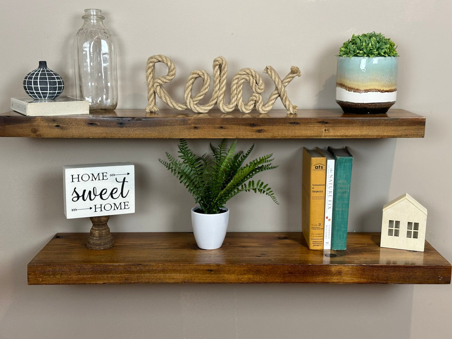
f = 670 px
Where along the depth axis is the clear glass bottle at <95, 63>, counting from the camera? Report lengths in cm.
Depth: 153.4 centimetres.
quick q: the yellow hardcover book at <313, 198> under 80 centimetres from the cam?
nope
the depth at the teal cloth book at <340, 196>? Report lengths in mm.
1526 millimetres from the camera.
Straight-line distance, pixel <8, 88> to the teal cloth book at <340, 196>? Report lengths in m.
Approximately 0.821 metres.
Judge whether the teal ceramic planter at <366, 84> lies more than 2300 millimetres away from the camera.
nope
